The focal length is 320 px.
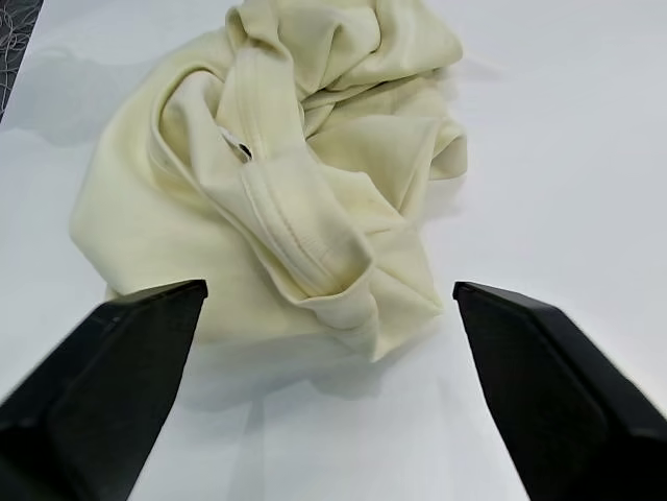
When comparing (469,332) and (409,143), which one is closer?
(469,332)

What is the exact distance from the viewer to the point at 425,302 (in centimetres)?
13.1

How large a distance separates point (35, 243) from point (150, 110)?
0.143 m

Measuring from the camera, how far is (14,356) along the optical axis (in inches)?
6.86

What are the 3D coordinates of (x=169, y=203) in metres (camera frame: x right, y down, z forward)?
(-0.065, -0.025, 0.125)

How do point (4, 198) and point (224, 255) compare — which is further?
point (4, 198)

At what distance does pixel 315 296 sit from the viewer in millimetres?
108

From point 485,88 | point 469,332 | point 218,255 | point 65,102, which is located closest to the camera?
point 469,332

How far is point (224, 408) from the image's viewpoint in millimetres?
149

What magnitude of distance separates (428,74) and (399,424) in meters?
0.197

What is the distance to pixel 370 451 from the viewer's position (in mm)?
136

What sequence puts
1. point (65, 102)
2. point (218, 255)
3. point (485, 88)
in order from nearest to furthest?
point (218, 255) < point (485, 88) < point (65, 102)

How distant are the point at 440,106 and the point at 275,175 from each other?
0.418 feet

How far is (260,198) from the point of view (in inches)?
4.20

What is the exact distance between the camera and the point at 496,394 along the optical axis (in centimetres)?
7.8

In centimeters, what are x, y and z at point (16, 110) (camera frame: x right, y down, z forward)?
(-27.8, -13.7, 27.0)

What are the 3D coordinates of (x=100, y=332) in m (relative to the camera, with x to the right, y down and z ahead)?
(-0.045, 0.013, 0.062)

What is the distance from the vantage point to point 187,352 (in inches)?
3.59

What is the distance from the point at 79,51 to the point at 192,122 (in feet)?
0.922

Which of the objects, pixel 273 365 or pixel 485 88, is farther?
pixel 485 88

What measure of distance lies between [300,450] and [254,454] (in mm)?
21

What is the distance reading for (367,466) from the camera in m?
0.134

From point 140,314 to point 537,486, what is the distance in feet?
0.293
